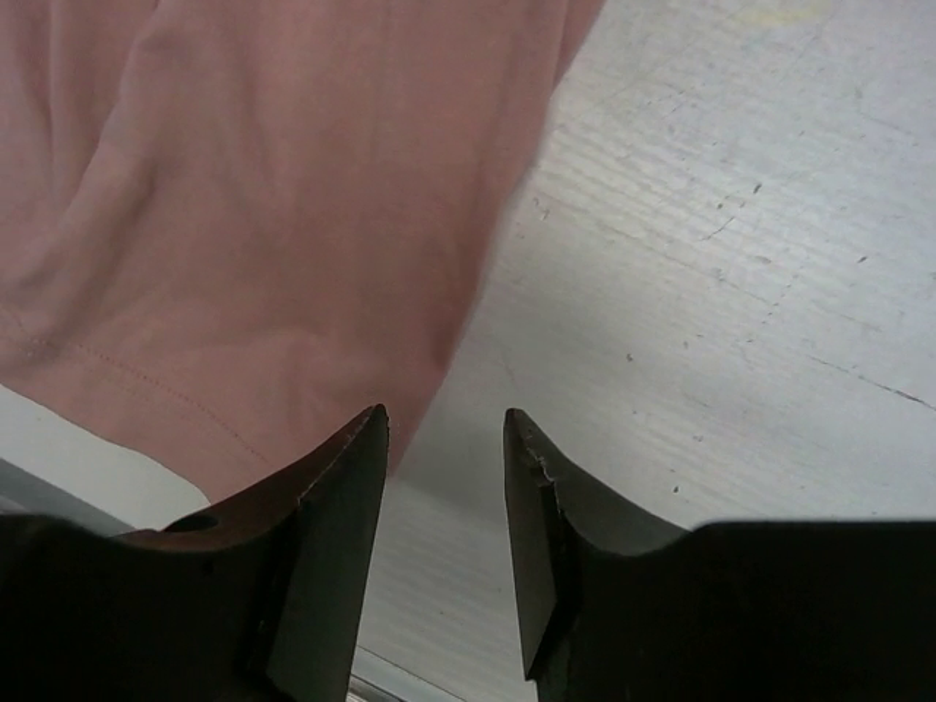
<question>teleop check: sideways distance from claw to the cloth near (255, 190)? Use centimetres. A rough figure will do.</question>
<answer>Looks like 6 centimetres to the left.</answer>
<question>Depth estimate for the cloth, please. Use centimetres. A rough figure will do.</question>
<answer>I'd estimate 18 centimetres.</answer>
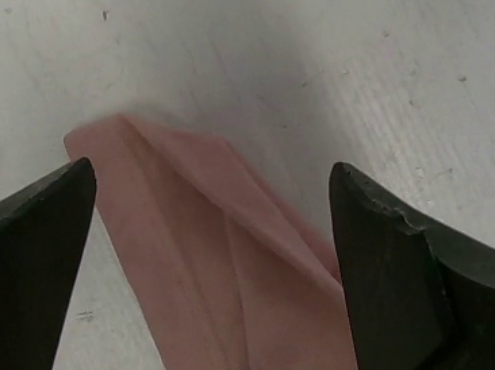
<question>Depth estimate for the cloth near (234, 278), please. Use centimetres. A rough figure will do.</question>
<answer>I'd estimate 21 centimetres.</answer>
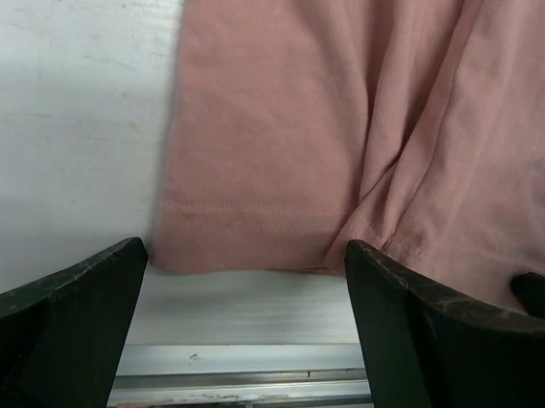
<question>Depth estimate for the pink-tan cloth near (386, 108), please. Use centimetres. A rough figure will do.</question>
<answer>I'd estimate 14 centimetres.</answer>
